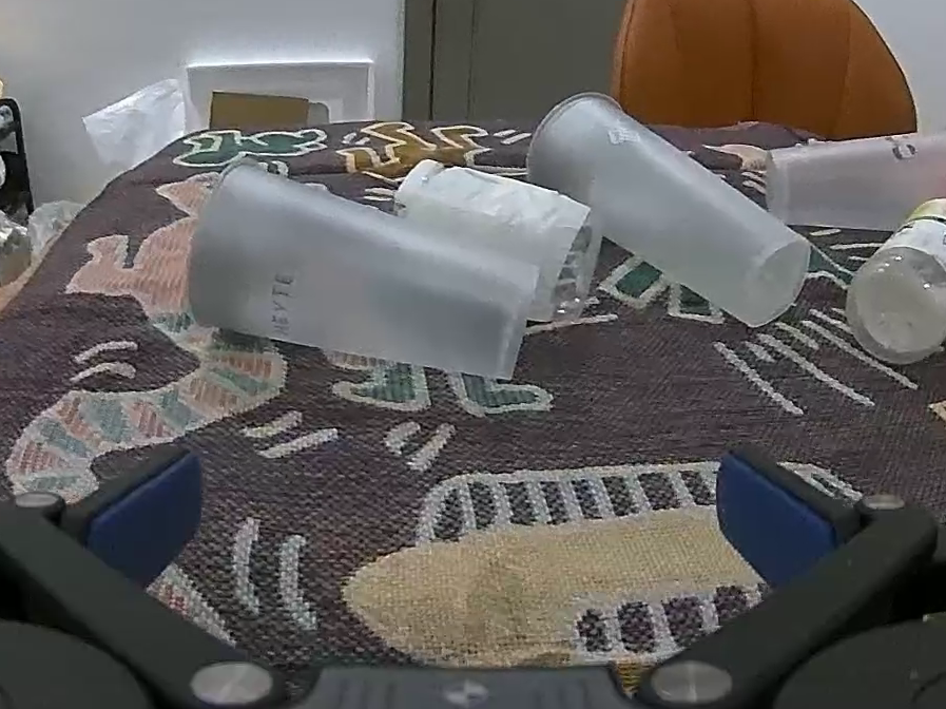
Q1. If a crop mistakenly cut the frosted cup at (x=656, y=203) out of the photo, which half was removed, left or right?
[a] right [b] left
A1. [a] right

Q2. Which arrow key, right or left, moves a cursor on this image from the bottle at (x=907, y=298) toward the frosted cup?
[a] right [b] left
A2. [b] left

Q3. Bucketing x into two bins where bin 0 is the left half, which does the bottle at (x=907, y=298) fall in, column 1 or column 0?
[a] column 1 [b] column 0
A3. [a] column 1

